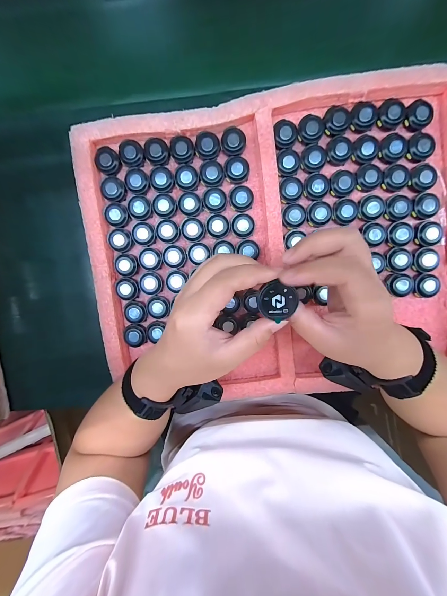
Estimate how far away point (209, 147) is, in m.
0.28
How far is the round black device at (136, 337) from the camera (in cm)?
31.6
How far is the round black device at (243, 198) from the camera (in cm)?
29.4
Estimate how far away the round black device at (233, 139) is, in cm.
28.5
